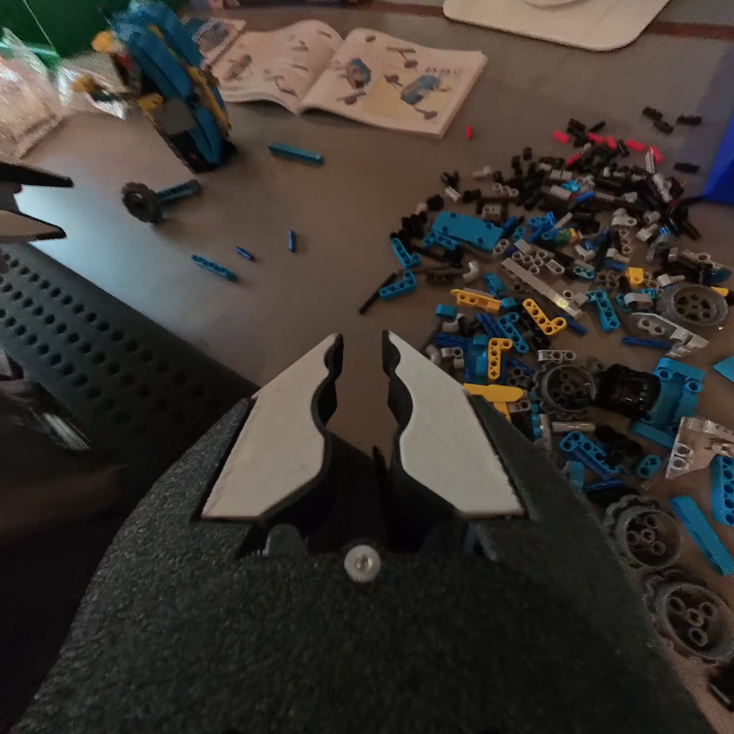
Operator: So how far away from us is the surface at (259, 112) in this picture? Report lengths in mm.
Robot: Roughly 386 millimetres
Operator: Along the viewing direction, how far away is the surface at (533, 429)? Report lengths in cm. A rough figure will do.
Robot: Roughly 20 centimetres
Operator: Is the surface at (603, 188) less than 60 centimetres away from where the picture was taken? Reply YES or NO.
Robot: YES
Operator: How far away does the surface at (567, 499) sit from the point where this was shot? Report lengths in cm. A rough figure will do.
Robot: Roughly 7 centimetres
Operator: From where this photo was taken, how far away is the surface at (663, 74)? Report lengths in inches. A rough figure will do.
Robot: Roughly 11 inches
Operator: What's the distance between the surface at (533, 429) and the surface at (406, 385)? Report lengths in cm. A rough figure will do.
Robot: Roughly 15 centimetres
